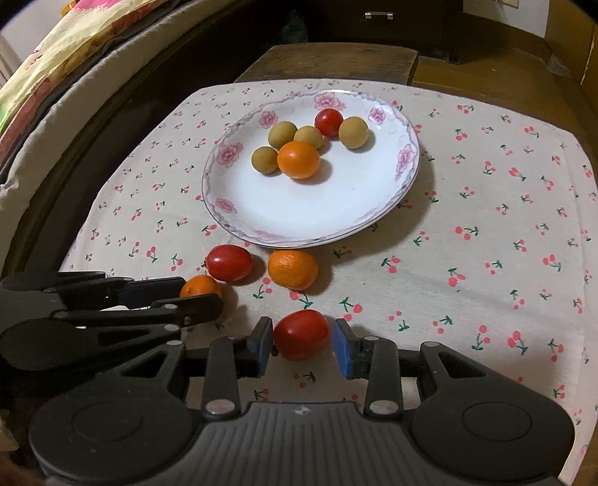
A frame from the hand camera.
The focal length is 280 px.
[request] If I'm looking through this camera, how far away is the spot at x=369, y=131, in inches? Say it as you would aloud.
[reply] Nine inches
[request] how far apart the spot at x=303, y=305 and the spot at x=286, y=321
Answer in inches. Say it as you would aloud.
[reply] Two inches
[request] How far off is the spot at x=303, y=305 from whoever took this picture, in inches? Say it as you would aloud.
[reply] Eight inches
